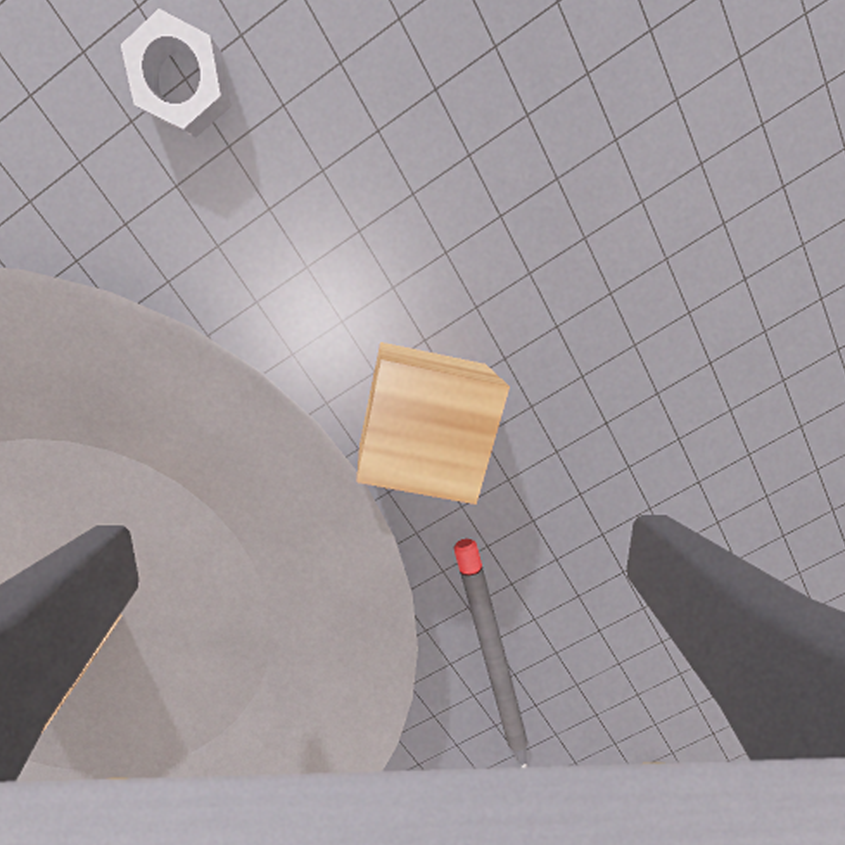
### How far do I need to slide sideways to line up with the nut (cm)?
Left: 5.1 cm

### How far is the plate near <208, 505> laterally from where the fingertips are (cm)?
Left: 5.1 cm

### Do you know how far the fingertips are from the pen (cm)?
9.0 cm

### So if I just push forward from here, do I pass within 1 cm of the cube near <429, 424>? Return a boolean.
False

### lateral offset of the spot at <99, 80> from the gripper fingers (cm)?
Left: 6.6 cm

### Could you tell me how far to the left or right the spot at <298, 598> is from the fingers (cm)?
Left: 2.6 cm

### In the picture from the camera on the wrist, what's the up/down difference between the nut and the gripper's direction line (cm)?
Up: 9.5 cm

